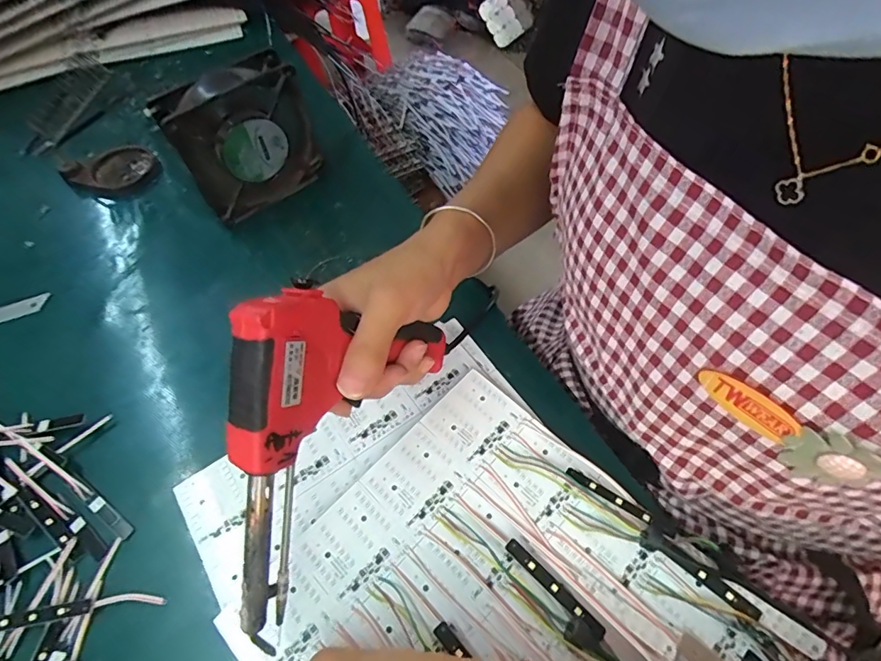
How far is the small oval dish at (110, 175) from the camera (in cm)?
52.8
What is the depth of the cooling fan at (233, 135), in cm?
45.8
